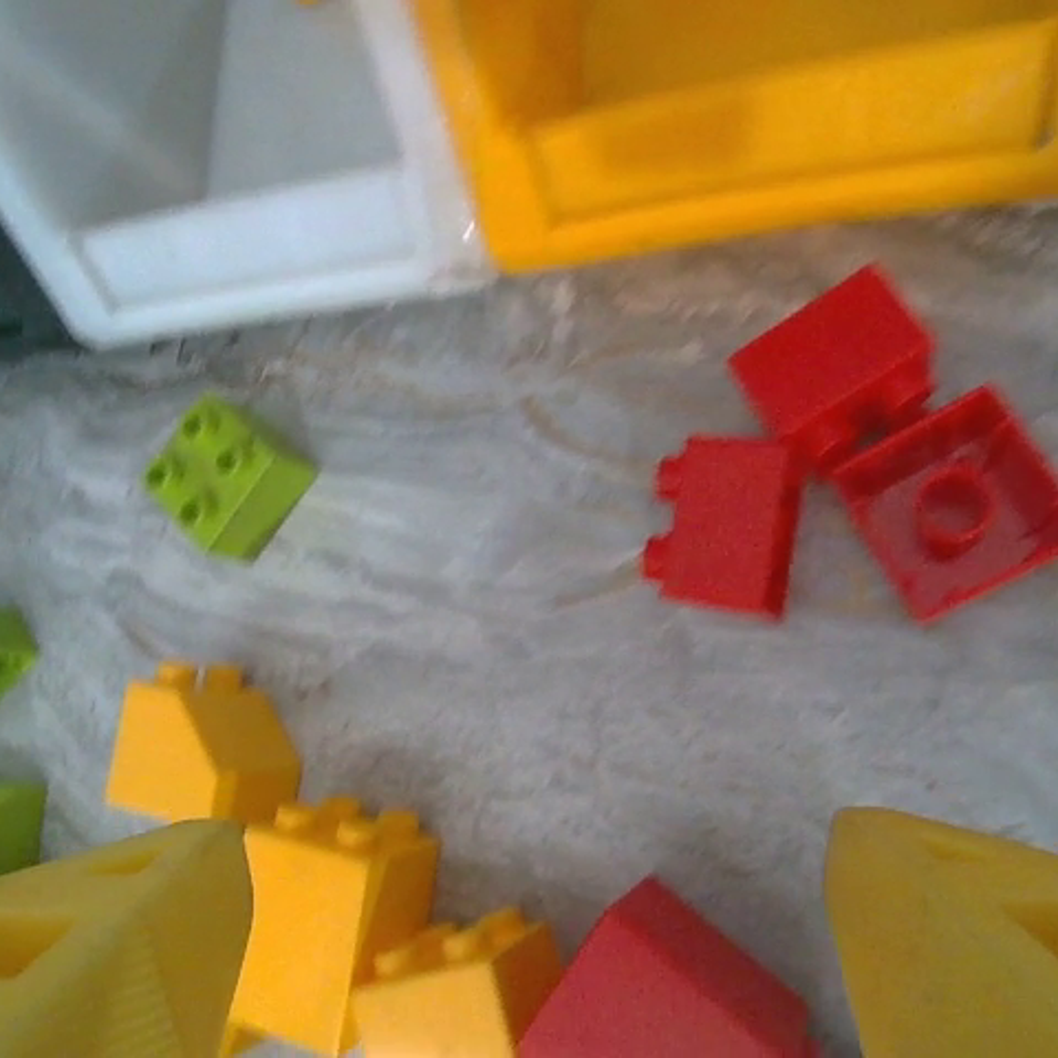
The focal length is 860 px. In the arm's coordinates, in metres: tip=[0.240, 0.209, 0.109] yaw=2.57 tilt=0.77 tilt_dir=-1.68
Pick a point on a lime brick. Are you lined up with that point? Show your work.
Lime brick: at (230, 472)
Going straight down, the gripper lands at: (719, 793)
Error right in the picture ≈ -0.109 m
Error up in the picture ≈ 0.077 m
Picture right, in the arm's axes = (cos(yaw), sin(yaw)) = (cos(2.57), sin(2.57)) = (-0.841, 0.541)
Picture up, in the arm's axes = (-sin(yaw), cos(yaw)) = (-0.541, -0.841)
Move = error right * picture right + error up * picture up = -0.109 * (-0.841, 0.541) + 0.077 * (-0.541, -0.841) = (0.050, -0.124) m
New position = tip + move = (0.240, 0.209) + (0.050, -0.124) = (0.290, 0.085) m
Length of the move = sqrt(0.050^2 + (-0.124)^2) = 0.134 m
Lined up (within 0.02 m)? 0.134 >= 0.02, so no
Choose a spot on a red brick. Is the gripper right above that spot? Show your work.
Red brick: at (668, 992)
Going straight down, the gripper lands at: (719, 793)
Error right in the picture ≈ -0.004 m
Error up in the picture ≈ -0.030 m
Picture right, in the arm's axes = (cos(yaw), sin(yaw)) = (cos(2.57), sin(2.57)) = (-0.841, 0.541)
Picture up, in the arm's axes = (-sin(yaw), cos(yaw)) = (-0.541, -0.841)
Move = error right * picture right + error up * picture up = -0.004 * (-0.841, 0.541) + (-0.030) * (-0.541, -0.841) = (0.020, 0.023) m
New position = tip + move = (0.240, 0.209) + (0.020, 0.023) = (0.260, 0.232) m
Length of the move = sqrt(0.020^2 + 0.023^2) = 0.030 m
Lined up (within 0.02 m)? 0.030 >= 0.02, so no
